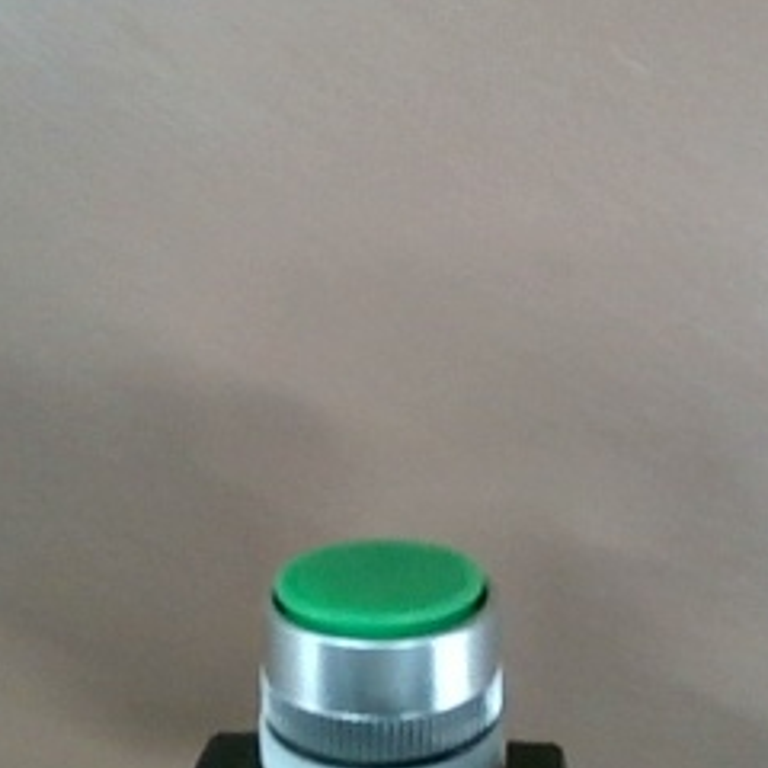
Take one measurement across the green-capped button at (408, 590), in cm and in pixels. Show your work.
True span ≈ 2.4 cm
Opposite edges: (273, 590), (484, 590)
Apparent span = 484 - 273 = 211 px
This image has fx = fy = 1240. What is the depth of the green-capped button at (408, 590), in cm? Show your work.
Distance from the camera = focal length · true span / apparent span = 1240 · 2.4 / 211 = 14.1 cm
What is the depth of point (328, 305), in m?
0.196
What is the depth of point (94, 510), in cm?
20.2
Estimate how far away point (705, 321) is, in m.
0.198
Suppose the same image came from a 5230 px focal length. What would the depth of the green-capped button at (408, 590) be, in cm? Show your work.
Distance from the camera = focal length · true span / apparent span = 5230 · 2.4 / 211 = 59.5 cm
